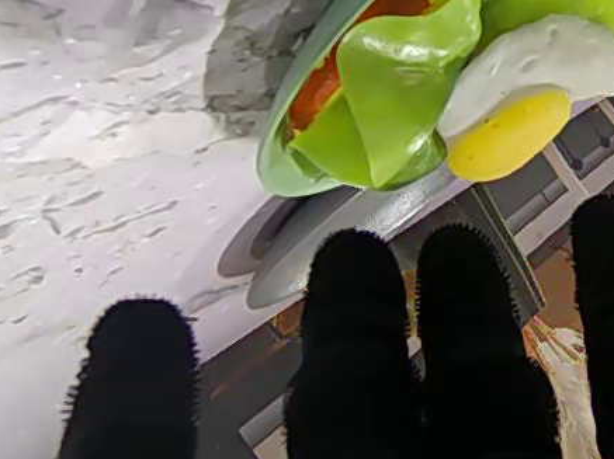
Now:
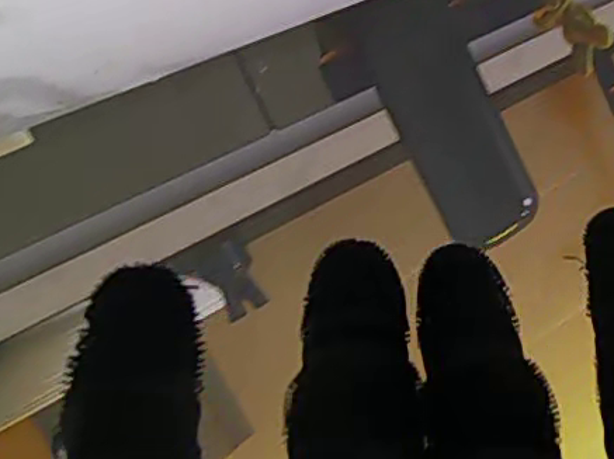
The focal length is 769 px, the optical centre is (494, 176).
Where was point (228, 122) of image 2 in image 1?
out of view
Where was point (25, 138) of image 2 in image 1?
out of view
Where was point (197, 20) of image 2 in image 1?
out of view
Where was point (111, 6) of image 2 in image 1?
out of view
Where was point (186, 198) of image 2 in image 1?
out of view
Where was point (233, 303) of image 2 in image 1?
out of view
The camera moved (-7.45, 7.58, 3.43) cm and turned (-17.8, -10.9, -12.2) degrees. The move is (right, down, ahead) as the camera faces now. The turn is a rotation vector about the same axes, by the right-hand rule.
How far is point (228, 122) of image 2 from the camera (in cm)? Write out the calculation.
Same point in image 1: out of view, so can't triangulate
Depth ≈ 52.7 cm
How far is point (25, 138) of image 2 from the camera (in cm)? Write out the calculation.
Same point in image 1: out of view, so can't triangulate
Depth ≈ 45.7 cm
